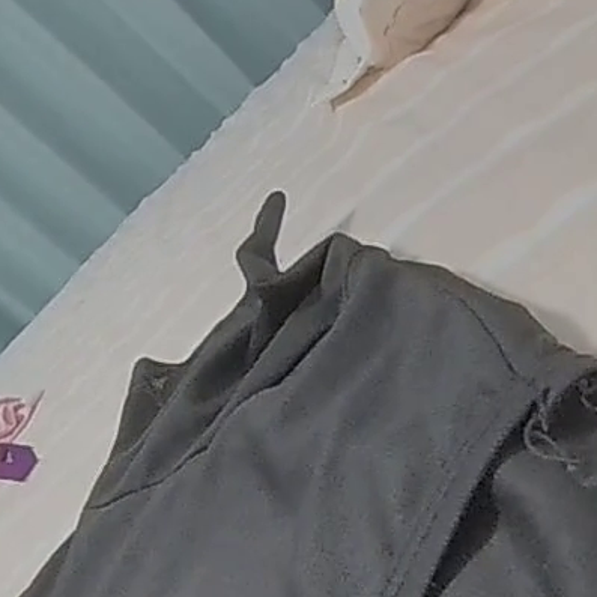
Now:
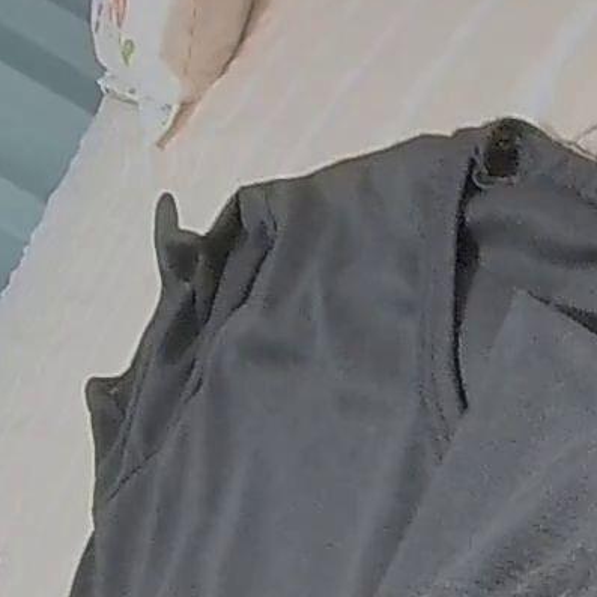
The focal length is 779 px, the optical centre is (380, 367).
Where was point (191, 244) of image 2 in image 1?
[267, 277]
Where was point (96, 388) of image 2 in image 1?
[145, 370]
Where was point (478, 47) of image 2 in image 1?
out of view
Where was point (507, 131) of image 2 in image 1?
out of view
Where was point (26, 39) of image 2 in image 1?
out of view
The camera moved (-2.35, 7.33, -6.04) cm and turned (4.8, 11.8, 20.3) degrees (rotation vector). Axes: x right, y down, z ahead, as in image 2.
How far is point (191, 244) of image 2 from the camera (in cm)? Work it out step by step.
In image 1: (267, 277)
Lens distortion: small
With the camera's turn undone = (267, 277) rotated by (-4.8, -11.8, -20.3) degrees = (85, 415)
Disparity in y = 415 - 244 = 171 px
Pixels from centre = 415 - 367 = 48 px
Depth = (focal length × move down - pixels from centre × move ahead) / disparity = (779 × 7.33 - 48 × (-6.04)) / 171 = (5710.07 - (-289.92)) / 171 = 5999.99 / 171 = 35.1 cm
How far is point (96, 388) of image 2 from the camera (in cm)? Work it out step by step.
In image 1: (145, 370)
Lens distortion: too large to triangulate
Depth ≈ 39.9 cm
